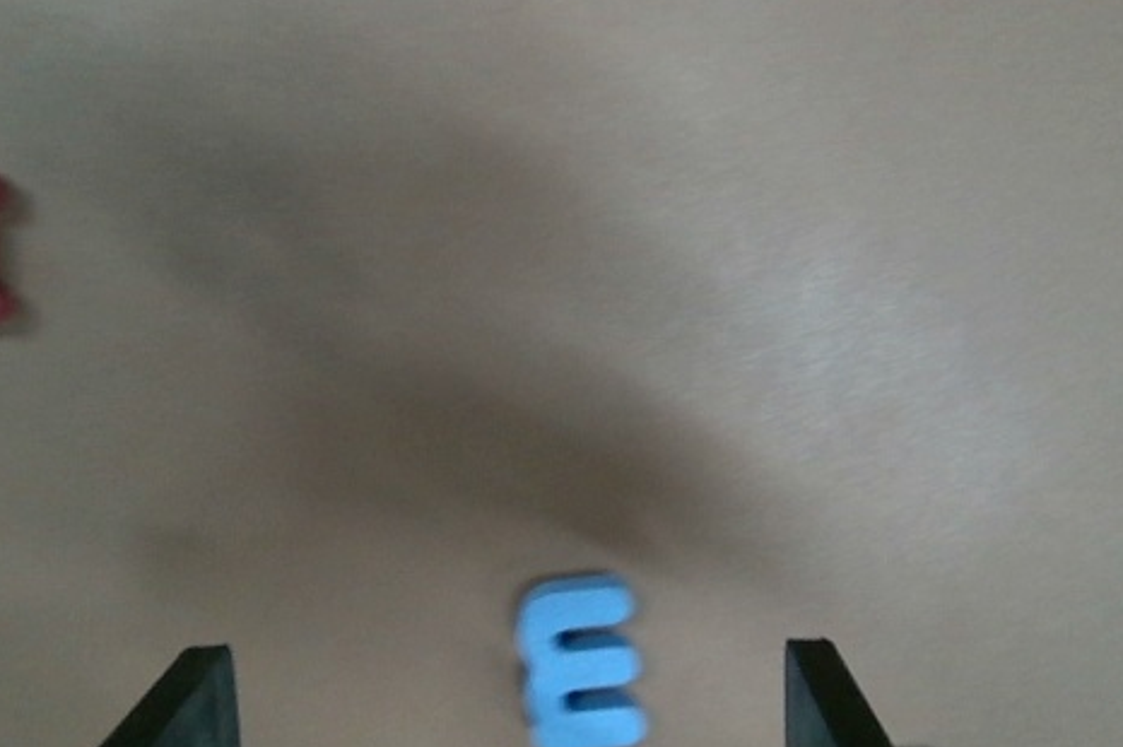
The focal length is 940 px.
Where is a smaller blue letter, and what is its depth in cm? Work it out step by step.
Pixel: (577, 661)
Endpoints: (526, 670), (639, 658)
Span in the image = √((639 - 526)² + (670 - 658)²) = 114 px
Real span ≈ 2.4 cm
Distance = focal length × real span / span in the image = 940 × 2.4 / 114 = 19.8 cm
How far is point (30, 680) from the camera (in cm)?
20.6
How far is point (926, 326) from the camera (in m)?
0.197
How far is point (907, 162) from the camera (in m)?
0.194
